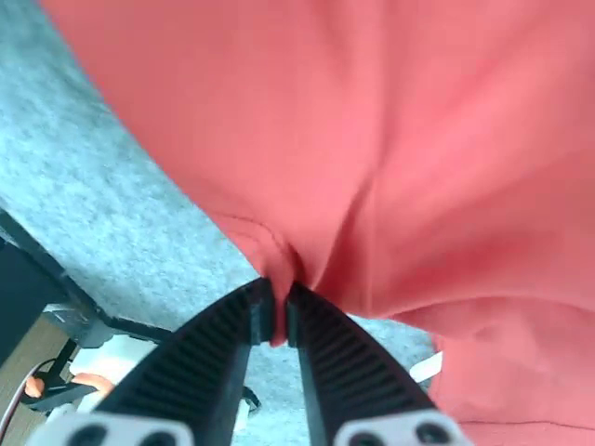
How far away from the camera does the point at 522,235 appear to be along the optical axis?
13.6 cm

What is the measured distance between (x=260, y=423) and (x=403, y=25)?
0.277 metres

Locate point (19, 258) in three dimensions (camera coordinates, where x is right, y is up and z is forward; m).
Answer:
(-0.133, -0.016, 0.195)

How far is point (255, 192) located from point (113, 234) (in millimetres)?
79

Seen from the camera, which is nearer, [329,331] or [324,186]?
[329,331]

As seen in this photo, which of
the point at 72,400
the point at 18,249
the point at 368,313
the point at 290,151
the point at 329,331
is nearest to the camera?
the point at 329,331

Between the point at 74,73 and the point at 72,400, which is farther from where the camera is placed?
the point at 72,400

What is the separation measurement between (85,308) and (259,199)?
0.141 meters

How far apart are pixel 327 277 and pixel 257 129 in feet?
0.196

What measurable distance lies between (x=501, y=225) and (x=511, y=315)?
4.4 cm

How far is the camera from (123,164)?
0.152m

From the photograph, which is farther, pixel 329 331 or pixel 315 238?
pixel 315 238

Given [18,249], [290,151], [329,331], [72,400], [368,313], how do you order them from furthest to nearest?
1. [72,400]
2. [18,249]
3. [368,313]
4. [290,151]
5. [329,331]

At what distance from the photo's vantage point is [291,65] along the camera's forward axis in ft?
0.366

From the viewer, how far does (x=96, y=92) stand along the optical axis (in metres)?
0.133

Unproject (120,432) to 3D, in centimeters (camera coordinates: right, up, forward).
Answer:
(-3.0, -3.4, 6.8)

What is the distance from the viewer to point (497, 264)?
142mm

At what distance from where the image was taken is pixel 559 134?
0.380 ft

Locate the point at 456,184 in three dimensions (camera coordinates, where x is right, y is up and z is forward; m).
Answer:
(0.046, 0.012, 0.130)

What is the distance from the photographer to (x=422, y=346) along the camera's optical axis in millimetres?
197

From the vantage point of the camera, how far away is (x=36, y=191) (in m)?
0.170

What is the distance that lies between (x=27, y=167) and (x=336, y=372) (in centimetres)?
14.3

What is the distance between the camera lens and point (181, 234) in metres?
0.174
